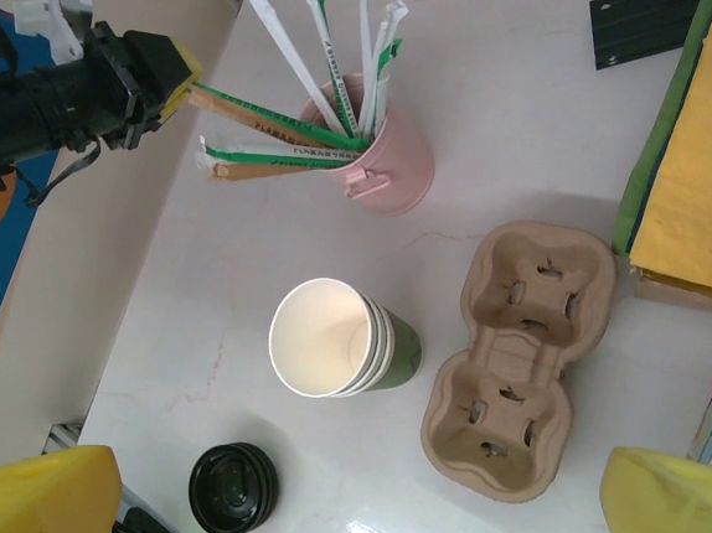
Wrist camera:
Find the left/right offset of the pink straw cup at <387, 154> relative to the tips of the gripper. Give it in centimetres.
right by 2.4 centimetres
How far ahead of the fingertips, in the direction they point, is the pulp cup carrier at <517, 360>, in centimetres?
23.9 centimetres
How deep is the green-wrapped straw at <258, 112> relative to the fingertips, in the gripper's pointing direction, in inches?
15.2 inches
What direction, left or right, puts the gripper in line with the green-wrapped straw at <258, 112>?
left
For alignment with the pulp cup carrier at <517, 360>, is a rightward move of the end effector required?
yes
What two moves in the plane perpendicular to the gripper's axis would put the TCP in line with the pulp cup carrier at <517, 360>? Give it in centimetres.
right by 12.0 centimetres, then down by 13.5 centimetres
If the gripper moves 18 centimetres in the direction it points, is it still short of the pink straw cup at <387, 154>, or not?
yes
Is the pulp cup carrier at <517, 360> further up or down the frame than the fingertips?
up
